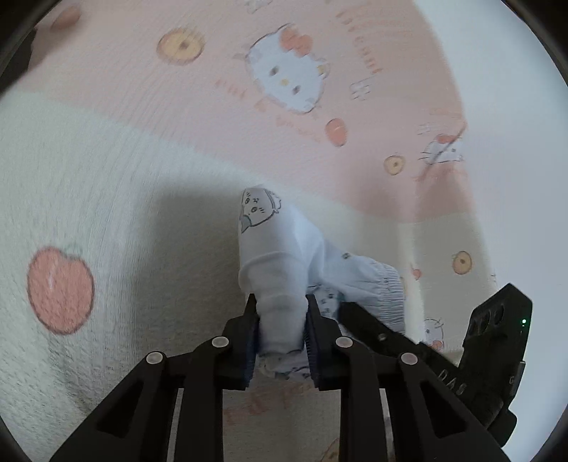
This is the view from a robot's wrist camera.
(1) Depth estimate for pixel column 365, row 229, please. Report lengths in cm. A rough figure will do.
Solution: 42 cm
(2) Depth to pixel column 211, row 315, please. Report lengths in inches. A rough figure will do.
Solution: 7 in
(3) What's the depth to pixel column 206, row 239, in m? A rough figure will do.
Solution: 0.19 m
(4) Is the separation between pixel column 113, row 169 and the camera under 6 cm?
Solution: Nope
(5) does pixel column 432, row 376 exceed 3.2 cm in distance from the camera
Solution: Yep
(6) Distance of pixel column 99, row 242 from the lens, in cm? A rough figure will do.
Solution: 12 cm
